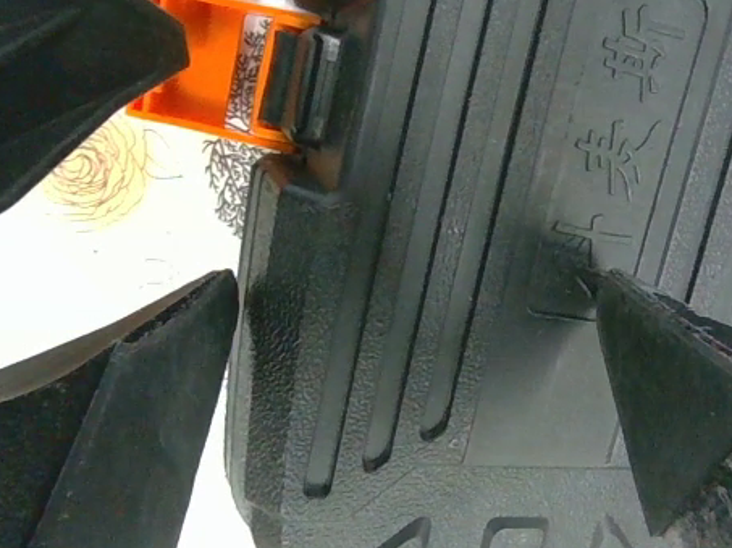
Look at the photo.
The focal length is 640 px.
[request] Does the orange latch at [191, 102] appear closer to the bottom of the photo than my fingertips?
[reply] No.
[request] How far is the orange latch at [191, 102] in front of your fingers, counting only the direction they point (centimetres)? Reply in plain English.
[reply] Only counting the approach direction, the orange latch at [191, 102] is forward of the fingertip plane by 5.2 cm.
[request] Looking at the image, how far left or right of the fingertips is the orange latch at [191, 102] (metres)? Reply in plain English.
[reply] Compared with the fingertips, the orange latch at [191, 102] sits off to the side by 0.062 m left.
